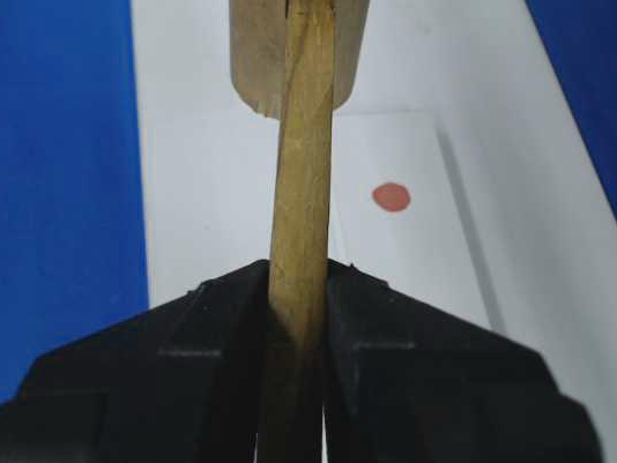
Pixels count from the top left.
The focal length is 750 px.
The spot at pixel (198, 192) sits 14 in from the camera.
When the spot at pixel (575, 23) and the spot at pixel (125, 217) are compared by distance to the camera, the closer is the spot at pixel (125, 217).
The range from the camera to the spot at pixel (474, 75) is 16 in.
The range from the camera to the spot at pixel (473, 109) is 16 in.
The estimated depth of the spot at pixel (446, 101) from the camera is 16 in.
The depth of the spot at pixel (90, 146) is 15 in.
